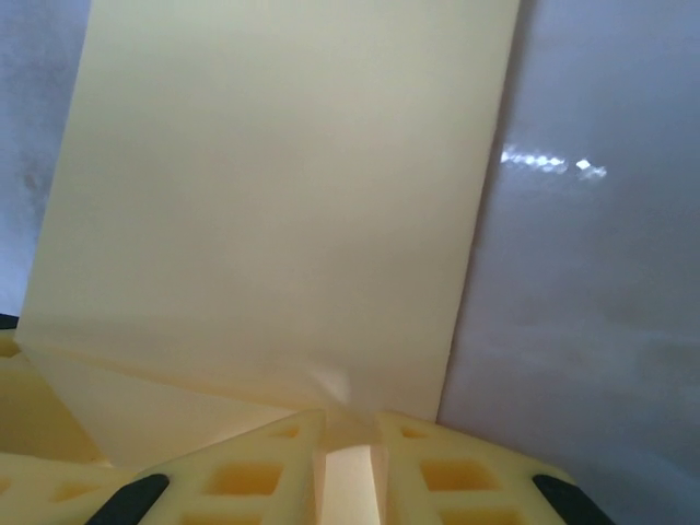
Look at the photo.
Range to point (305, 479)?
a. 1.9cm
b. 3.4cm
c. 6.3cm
c

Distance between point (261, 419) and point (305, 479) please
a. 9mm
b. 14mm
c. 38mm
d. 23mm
c

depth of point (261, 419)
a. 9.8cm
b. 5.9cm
a

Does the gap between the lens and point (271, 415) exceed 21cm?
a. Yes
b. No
b

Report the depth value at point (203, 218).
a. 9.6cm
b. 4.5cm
a

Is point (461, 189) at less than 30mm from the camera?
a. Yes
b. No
b

